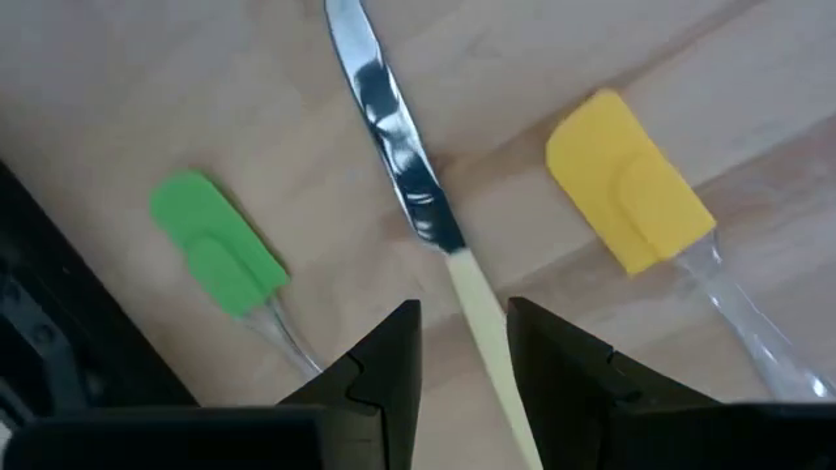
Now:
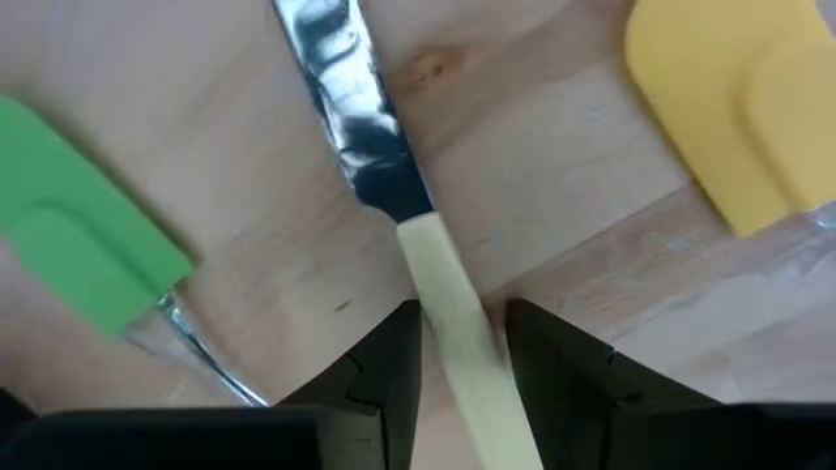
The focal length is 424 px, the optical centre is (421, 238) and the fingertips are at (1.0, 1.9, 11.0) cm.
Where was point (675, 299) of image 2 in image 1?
[600, 314]
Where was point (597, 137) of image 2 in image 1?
[538, 208]
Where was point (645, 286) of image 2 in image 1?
[576, 304]
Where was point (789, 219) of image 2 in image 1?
[660, 265]
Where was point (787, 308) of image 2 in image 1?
[673, 323]
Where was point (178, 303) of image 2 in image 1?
[274, 302]
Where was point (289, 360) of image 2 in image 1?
[339, 344]
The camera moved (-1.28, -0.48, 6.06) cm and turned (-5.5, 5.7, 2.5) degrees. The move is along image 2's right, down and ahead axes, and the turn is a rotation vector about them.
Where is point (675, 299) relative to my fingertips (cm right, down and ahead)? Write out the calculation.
Match in image 1: (600, 314)
Lens distortion: small
With the camera's turn undone = (600, 314) rotated by (5.5, -5.7, -2.5) degrees = (553, 264)
Shift in x = 553 − 675 = -122 px
Pixels from centre = 553 − 421 = 132 px
Depth = (focal length × move right − pixels from centre × move ahead) ÷ shift = (424 × (-1.28) − 132 × 6.06) ÷ (-122) = (-542.72 − 799.92) ÷ (-122) = -1342.64 ÷ (-122) = 11.0 cm
Right of the camera = (x − centre x) × depth ÷ focal length = (675 − 421) × 11.0 ÷ 424 = 6.6 cm
Down from the camera = (y − centre y) × depth ÷ focal length = (299 − 238) × 11.0 ÷ 424 = 1.6 cm
Offset = (right, down, depth) − fingertips = (6.6, 1.6, 11.0) − (1.0, 1.9, 11.0) = (5.6, -0.3, 0.0) cm
Between the fingers? no
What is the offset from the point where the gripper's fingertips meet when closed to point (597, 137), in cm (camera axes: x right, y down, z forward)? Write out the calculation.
Match in image 1: (538, 208)
Lens distortion: small
With the camera's turn undone = (538, 208) rotated by (5.5, -5.7, -2.5) degrees = (492, 164)
Shift in x = 492 − 597 = -105 px
Pixels from centre = 492 − 421 = 71 px
Depth = (focal length × move right − pixels from centre × move ahead) ÷ shift = (424 × (-1.28) − 71 × 6.06) ÷ (-105) = (-542.72 − 430.26) ÷ (-105) = -972.98 ÷ (-105) = 9.3 cm
Right of the camera = (x − centre x) × depth ÷ focal length = (597 − 421) × 9.3 ÷ 424 = 3.9 cm
Down from the camera = (y − centre y) × depth ÷ focal length = (137 − 238) × 9.3 ÷ 424 = -2.2 cm
Offset = (right, down, depth) − fingertips = (3.9, -2.2, 9.3) − (1.0, 1.9, 11.0) = (2.9, -4.1, -1.7) cm
Between the fingers? no
